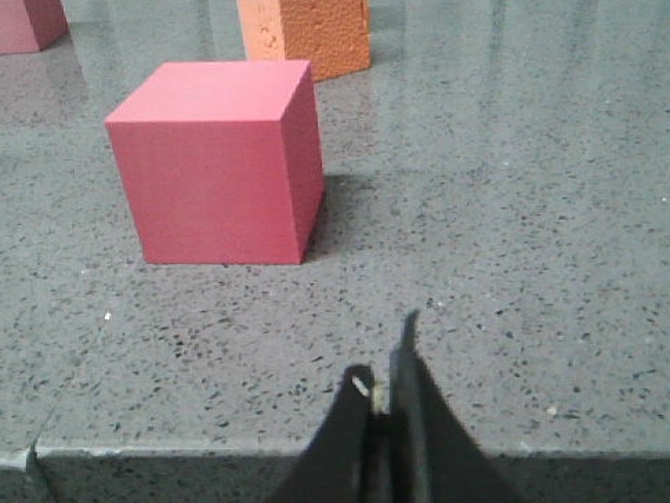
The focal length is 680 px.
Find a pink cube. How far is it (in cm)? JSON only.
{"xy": [214, 140], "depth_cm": 23.4}
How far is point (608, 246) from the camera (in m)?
0.257
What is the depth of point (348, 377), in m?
0.108
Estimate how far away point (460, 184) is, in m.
0.304
